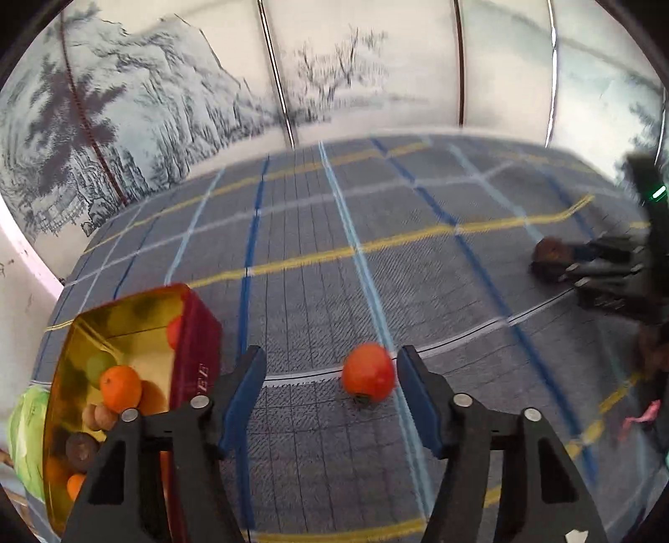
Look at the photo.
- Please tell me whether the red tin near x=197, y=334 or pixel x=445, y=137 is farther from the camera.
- Pixel x=445, y=137
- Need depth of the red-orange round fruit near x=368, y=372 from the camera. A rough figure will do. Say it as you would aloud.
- Thirteen centimetres
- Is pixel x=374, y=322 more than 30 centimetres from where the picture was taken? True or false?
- False
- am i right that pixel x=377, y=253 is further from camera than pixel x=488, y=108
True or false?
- False
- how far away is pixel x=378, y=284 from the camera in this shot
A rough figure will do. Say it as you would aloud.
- Twenty centimetres
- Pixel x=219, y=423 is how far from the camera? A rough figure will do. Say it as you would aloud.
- Six centimetres
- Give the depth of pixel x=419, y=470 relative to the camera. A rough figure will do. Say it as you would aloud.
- Eleven centimetres
